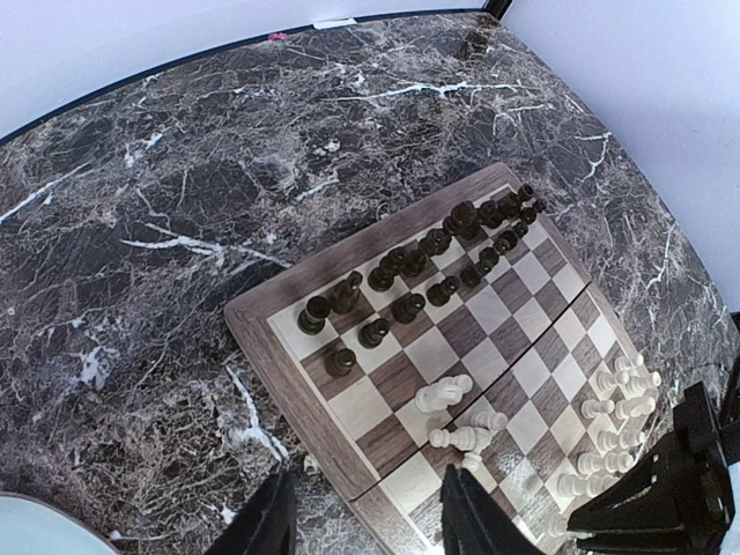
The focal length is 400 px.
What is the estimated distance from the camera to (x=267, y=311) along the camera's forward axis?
24.3 centimetres

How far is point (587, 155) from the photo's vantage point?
0.458 m

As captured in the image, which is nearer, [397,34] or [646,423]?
[646,423]

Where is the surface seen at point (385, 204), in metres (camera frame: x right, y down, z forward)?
(0.022, -0.063, 0.329)

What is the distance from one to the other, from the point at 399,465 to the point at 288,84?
347 millimetres

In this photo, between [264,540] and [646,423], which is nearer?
[264,540]

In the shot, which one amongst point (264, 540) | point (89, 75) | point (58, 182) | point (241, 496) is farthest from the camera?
point (89, 75)

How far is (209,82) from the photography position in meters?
0.334

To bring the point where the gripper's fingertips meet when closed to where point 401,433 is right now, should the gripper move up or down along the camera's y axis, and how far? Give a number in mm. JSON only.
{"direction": "down", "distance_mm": 42}

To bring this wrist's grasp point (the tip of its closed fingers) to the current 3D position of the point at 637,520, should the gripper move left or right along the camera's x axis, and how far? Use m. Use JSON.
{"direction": "right", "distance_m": 0.133}

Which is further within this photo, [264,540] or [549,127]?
[549,127]

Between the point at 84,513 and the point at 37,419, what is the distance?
7.0 cm

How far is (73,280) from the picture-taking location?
0.235 m

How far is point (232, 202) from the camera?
0.960 feet

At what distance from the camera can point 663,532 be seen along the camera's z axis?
0.425 feet

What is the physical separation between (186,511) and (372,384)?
5.76 inches

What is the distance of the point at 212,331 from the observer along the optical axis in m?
0.253

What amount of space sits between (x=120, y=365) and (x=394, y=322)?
0.187 metres

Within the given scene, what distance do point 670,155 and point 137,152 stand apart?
2.319 ft

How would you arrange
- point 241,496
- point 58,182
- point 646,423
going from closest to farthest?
point 241,496, point 58,182, point 646,423

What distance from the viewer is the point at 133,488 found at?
198 mm

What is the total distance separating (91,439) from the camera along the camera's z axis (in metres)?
0.202

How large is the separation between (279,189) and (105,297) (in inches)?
6.19

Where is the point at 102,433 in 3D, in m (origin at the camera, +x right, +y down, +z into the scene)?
(-0.166, 0.099, 0.205)

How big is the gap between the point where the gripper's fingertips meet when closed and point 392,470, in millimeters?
146

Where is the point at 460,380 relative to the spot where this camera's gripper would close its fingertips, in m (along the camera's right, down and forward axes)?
(0.059, 0.008, 0.139)

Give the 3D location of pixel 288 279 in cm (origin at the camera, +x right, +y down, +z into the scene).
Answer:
(-4.6, 0.0, 25.5)
